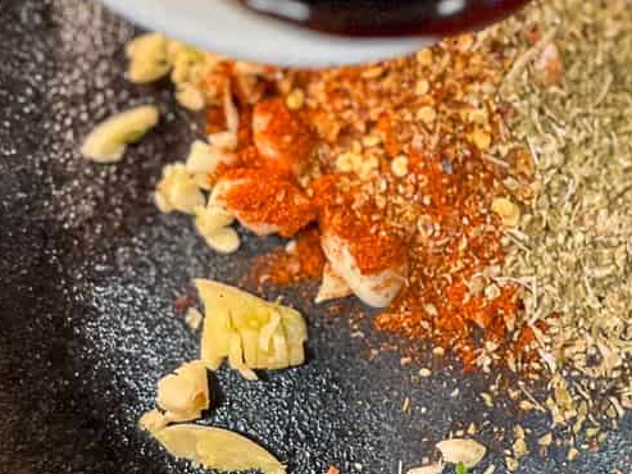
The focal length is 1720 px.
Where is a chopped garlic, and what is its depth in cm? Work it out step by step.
Pixel: (218, 449)
Edges: (140, 424), (287, 472)
Size in pixels = √((287 − 140)² + (472 − 424)²) = 155 px
Actual size ≈ 2.2 cm
Distance from the camera = focal length × actual size ÷ size in pixels = 1720 × 2.2 ÷ 155 = 24.4 cm
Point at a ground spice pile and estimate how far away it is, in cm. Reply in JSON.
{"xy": [495, 169], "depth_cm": 24.4}
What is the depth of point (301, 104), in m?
0.243
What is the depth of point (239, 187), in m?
0.241
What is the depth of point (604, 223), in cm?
24.4
